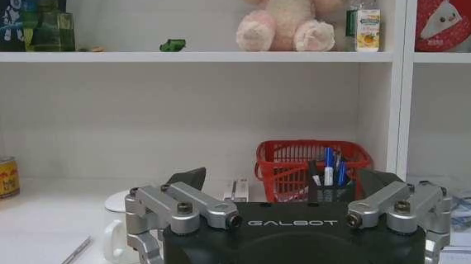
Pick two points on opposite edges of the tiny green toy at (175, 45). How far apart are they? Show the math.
Actual span ≈ 6.0 cm
Endpoints: (160, 45), (185, 45)
Apparent span = 185 − 160 = 25 px
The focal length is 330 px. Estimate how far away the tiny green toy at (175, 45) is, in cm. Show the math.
Distance from the camera = focal length × actual span / apparent span = 330 × 6.0 / 25 = 79.2 cm
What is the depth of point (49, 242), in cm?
57.8
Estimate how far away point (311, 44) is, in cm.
61.8
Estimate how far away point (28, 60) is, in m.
0.612
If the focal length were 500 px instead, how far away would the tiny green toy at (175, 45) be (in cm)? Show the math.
Distance from the camera = focal length × actual span / apparent span = 500 × 6.0 / 25 = 120.0 cm
